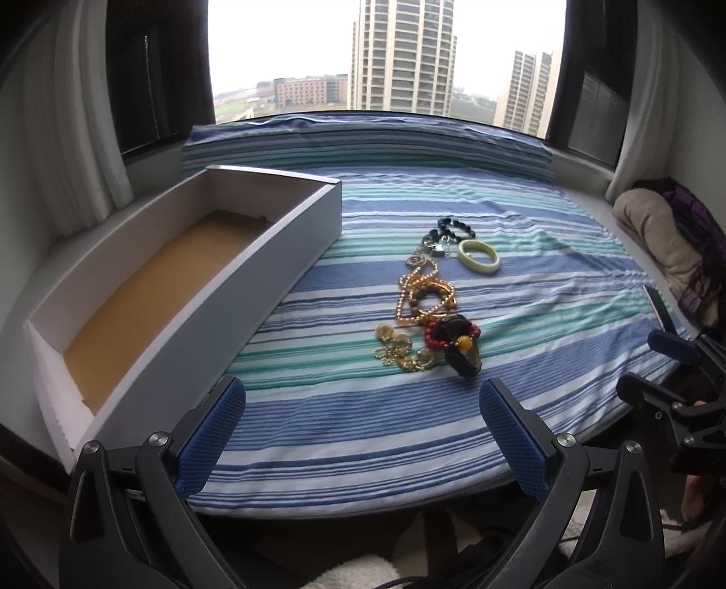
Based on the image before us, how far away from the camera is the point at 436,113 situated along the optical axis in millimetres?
790

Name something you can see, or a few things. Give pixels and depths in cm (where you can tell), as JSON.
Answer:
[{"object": "long open box", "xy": [272, 258], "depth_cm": 31.1}, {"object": "striped bed", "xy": [522, 290], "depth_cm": 39.4}, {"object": "pale green bangle", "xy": [479, 257]}, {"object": "long white cardboard box", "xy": [191, 290]}]

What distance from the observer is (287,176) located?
0.411 m

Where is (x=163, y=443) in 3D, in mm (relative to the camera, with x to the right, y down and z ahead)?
(-60, 44, 61)

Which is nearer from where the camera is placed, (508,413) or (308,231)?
(508,413)

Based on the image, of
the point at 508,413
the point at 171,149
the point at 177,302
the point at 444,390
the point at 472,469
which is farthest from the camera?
the point at 171,149

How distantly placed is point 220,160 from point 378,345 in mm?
673

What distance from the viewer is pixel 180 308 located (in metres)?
0.342

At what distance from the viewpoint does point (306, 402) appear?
26.7 centimetres

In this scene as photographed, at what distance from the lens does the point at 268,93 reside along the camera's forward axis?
0.671 m

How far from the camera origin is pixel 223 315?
259 mm

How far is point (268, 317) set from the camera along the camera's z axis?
34.2 centimetres

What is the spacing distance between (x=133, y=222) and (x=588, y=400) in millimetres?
742

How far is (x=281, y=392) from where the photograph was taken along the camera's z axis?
0.899 feet

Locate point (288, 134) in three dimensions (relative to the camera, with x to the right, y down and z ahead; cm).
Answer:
(-19.3, -44.0, 63.6)

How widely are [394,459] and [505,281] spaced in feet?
1.059

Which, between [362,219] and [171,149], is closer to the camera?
[362,219]

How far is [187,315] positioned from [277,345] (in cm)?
12.2
